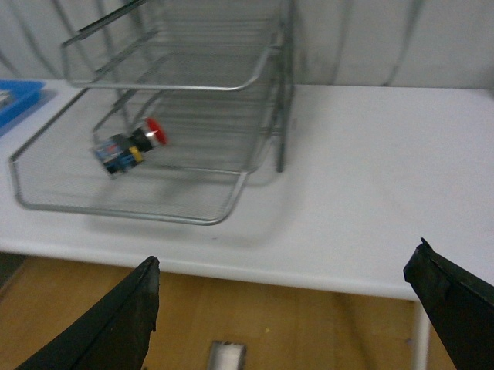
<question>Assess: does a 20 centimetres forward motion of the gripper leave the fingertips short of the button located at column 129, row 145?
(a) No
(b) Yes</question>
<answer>(b) Yes</answer>
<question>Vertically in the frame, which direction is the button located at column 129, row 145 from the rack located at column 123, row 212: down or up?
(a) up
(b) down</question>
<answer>(a) up</answer>
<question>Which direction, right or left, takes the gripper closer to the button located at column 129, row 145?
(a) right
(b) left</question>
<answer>(b) left</answer>
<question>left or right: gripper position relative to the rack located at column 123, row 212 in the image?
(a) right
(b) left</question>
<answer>(a) right</answer>
